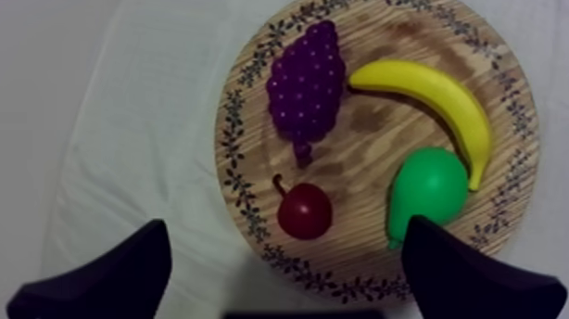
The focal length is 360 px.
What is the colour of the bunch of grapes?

The bunch of grapes is purple.

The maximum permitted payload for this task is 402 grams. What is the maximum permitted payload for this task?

The maximum permitted payload is 402 grams.

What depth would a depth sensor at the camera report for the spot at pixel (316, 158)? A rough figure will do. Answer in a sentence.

It's 35cm away.

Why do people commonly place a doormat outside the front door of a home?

A doormat allows people to wipe dirt and moisture from their shoes before they enter.

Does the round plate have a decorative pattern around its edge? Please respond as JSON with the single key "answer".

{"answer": "yes"}

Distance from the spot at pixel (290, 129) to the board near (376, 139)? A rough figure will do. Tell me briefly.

Close to 9cm.

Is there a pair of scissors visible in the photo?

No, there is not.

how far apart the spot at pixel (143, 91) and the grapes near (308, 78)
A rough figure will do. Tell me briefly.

About 24cm, straight-line.

